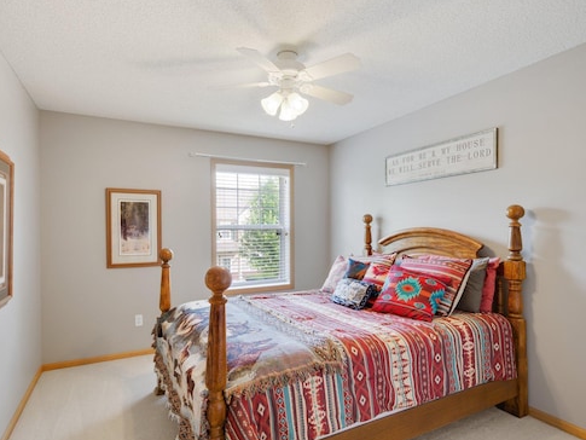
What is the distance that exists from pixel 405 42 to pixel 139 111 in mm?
2430

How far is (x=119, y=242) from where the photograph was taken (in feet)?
11.3

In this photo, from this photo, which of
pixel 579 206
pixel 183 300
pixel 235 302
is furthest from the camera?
pixel 183 300

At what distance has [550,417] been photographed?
241 cm

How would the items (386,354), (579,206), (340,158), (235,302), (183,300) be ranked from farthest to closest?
(340,158) → (183,300) → (235,302) → (579,206) → (386,354)

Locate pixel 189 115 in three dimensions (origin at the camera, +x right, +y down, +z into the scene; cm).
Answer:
(-104, -104, 341)

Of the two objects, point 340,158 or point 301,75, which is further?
point 340,158

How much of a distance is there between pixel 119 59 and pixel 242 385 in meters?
2.20

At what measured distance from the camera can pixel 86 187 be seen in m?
3.35

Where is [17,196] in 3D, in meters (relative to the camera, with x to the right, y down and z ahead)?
(-2.04, -0.17, 2.45)

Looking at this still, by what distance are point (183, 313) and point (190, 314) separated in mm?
123

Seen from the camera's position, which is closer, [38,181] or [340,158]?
[38,181]

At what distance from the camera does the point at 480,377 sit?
227 cm

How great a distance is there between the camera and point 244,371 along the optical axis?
5.03ft

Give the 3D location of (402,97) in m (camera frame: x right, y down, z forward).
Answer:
(0.96, -1.07, 3.12)

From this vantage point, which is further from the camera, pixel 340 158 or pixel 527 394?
pixel 340 158

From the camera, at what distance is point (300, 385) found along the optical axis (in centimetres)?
158

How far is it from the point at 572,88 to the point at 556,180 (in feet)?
1.95

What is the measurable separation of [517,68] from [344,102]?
53.2 inches

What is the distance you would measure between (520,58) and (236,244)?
3130 millimetres

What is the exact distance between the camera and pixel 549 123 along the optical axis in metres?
2.48

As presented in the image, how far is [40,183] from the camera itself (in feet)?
10.4

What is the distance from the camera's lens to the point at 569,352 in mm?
2336
